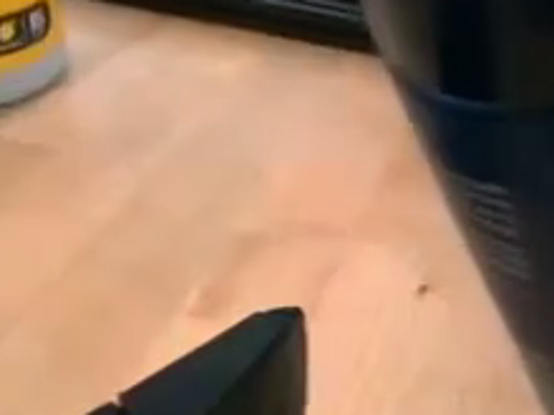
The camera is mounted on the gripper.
<question>distance from point (446, 21) to point (278, 217)?
[A] 0.282 meters
[B] 0.076 meters
[C] 0.545 meters
[D] 0.146 meters</question>
<answer>A</answer>
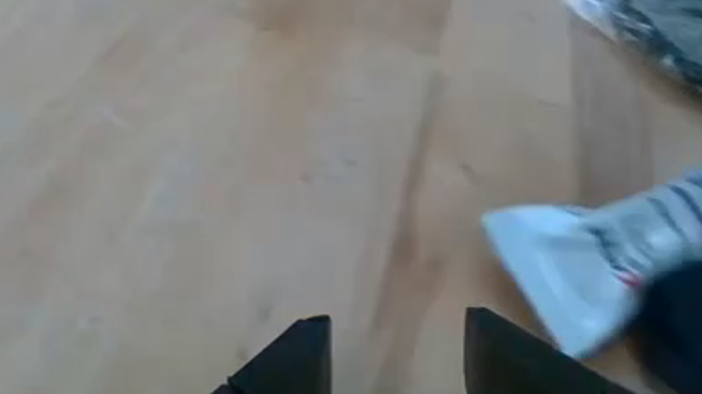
<question>distance from point (261, 4) to point (180, 315)?
[A] 0.404 meters
[B] 0.220 meters
[C] 0.120 meters</question>
<answer>C</answer>
